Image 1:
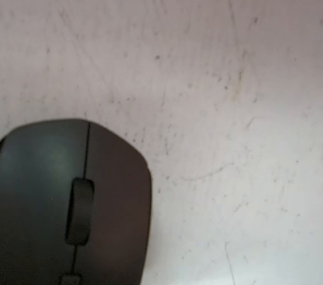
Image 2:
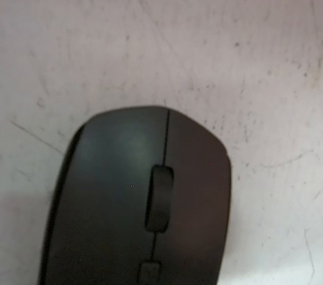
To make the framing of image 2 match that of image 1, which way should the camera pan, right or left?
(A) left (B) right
B
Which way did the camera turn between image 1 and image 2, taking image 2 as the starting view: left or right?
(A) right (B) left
A
